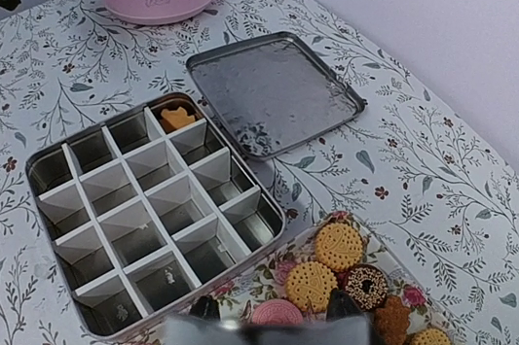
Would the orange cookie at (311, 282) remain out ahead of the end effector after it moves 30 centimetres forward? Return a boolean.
False
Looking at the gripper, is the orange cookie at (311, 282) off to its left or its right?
Right
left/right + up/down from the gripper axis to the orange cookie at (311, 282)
3.5 centimetres to the right and 14.3 centimetres down
